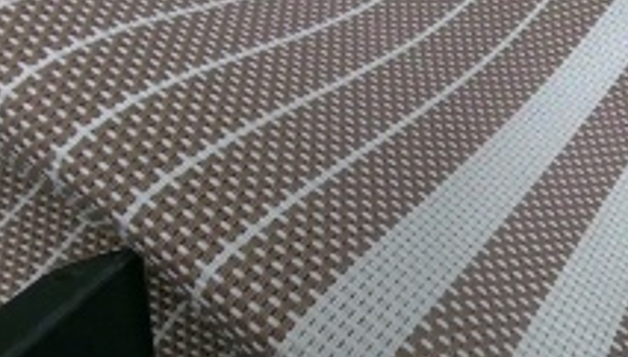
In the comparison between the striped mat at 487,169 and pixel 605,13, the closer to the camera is the striped mat at 487,169.
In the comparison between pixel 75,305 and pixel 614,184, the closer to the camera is pixel 75,305.
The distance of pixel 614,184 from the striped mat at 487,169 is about 2.6 centimeters.
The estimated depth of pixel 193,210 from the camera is 9.1 centimeters.
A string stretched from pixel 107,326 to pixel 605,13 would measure 12.5 centimeters.
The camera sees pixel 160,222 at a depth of 9.0 centimeters.
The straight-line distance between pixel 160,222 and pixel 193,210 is 0.4 centimeters.
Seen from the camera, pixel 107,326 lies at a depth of 7.6 centimeters.
